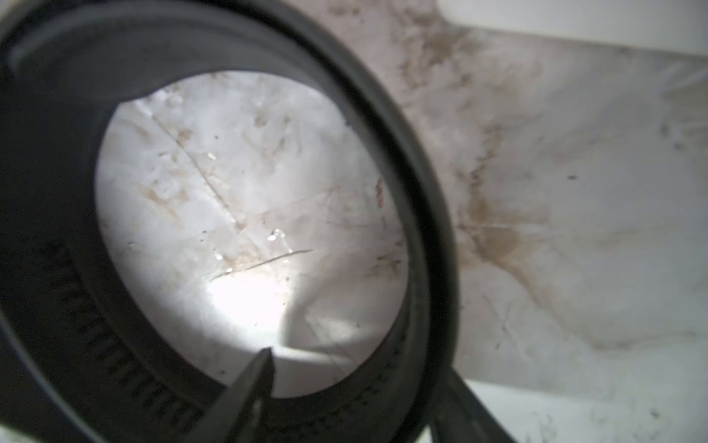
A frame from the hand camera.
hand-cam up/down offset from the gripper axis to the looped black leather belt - 10 centimetres up
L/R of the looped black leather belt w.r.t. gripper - Left
